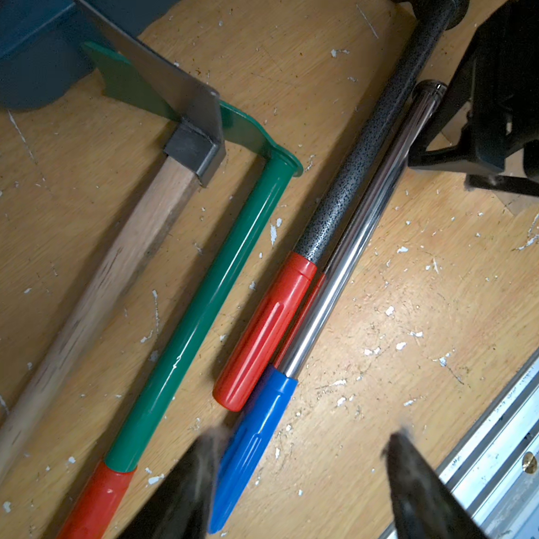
Q1. Scanning the photo from top to bottom, which of the blue grip or the speckled hoe at (359, 156) would you reach last?
A1. The blue grip.

Q2. From the camera's view, to catch the speckled hoe at (359, 156) before it topples sideways into the wooden-handled hoe at (109, 290), put the support on its left or right side?
A2. Left.

Q3. If your gaze crosses the photo side to side and lands on the wooden-handled hoe at (109, 290) earlier than the blue grip, which edge is it heading toward, left or right?
A3. Right.

Q4. If I draw an arrow from the gripper to the green hoe at (220, 290), does it point left or right?
A4. Left.

Q5. If a laser pointer's dot moved from the small hoe at (363, 222) to the blue grip on a screen displaying this picture, would it travel left or right?
A5. Left.

Q6. Is the speckled hoe at (359, 156) the wrong answer to 'which is more to the left in this image, the speckled hoe at (359, 156) or the green hoe at (220, 290)?'
A6. Yes.

